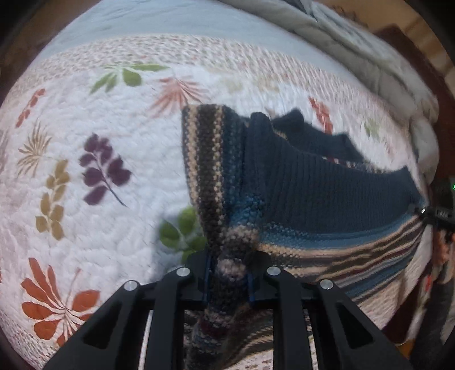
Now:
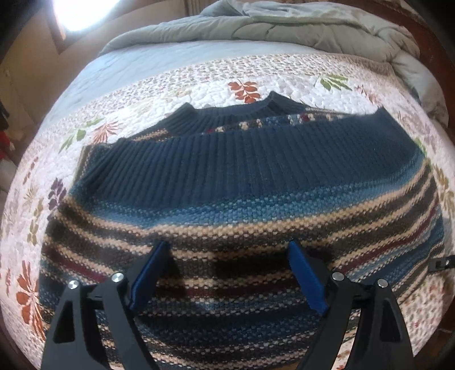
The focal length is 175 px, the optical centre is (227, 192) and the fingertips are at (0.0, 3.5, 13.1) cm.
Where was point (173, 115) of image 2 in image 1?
[287, 120]
